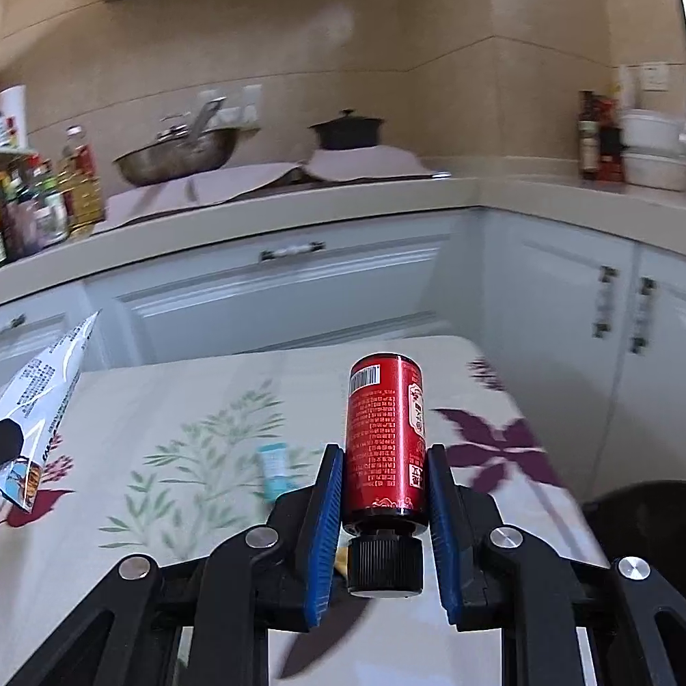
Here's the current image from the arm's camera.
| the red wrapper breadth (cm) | 2.1 |
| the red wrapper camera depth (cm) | 10.8 |
